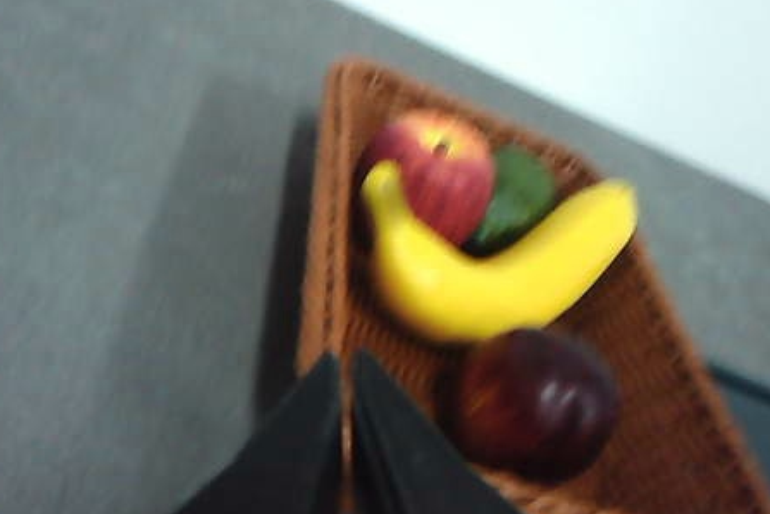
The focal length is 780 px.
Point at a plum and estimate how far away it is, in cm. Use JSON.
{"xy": [536, 401], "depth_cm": 29.9}
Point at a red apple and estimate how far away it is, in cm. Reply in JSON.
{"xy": [434, 166], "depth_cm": 37.1}
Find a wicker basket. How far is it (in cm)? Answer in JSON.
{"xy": [679, 497], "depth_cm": 32.1}
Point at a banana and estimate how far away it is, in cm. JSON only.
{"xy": [507, 271], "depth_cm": 36.6}
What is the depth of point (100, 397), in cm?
27.7
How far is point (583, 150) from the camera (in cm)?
71.2
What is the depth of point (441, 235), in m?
0.378
